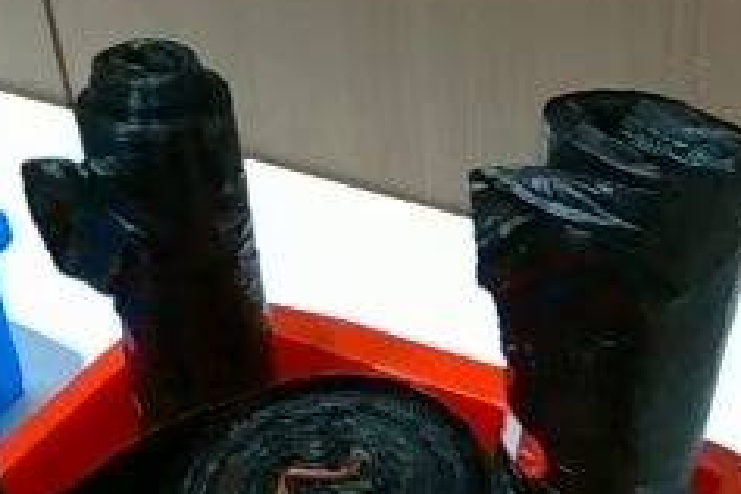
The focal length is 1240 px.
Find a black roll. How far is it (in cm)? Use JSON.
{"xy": [148, 223], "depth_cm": 29.4}
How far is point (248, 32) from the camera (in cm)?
55.3
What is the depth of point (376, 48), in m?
0.51
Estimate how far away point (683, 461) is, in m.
0.26
